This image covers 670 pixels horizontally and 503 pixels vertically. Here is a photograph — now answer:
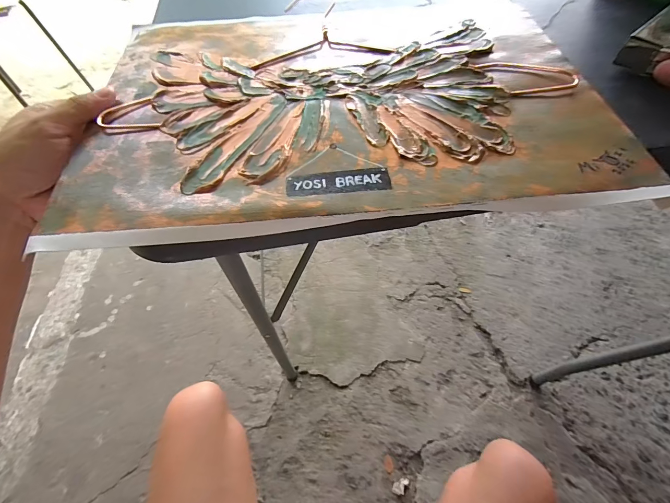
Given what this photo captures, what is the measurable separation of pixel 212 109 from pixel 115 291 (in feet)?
3.122

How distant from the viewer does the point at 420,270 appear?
1.019 meters

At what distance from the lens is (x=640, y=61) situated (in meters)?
0.271

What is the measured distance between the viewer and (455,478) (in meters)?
0.497

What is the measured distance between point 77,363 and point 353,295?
29.82 inches

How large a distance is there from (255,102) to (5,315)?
26.2cm

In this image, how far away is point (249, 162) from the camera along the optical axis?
0.228 meters

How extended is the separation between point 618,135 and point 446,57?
0.451ft

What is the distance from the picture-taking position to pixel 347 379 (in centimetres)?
85.7

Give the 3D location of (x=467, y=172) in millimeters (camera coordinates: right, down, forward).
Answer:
(85, -51, 218)

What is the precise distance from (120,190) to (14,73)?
80.99 inches

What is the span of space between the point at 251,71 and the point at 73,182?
16.5cm

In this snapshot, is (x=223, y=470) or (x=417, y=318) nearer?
(x=223, y=470)

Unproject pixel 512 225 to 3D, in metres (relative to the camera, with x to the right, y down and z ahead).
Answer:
(0.571, -0.087, 1.111)

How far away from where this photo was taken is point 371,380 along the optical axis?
2.822 feet

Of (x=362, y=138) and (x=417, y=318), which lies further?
(x=417, y=318)

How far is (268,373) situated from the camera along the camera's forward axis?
868mm

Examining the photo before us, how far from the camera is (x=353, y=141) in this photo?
0.236m

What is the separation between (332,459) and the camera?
76.9cm

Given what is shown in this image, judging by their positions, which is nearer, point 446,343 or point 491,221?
point 446,343

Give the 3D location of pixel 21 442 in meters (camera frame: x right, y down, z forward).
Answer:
(-0.739, 0.448, 0.778)

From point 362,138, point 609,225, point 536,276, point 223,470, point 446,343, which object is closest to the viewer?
point 362,138

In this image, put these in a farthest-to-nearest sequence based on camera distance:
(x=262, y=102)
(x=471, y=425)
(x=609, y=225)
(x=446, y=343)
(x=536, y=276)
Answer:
(x=609, y=225) → (x=536, y=276) → (x=446, y=343) → (x=471, y=425) → (x=262, y=102)
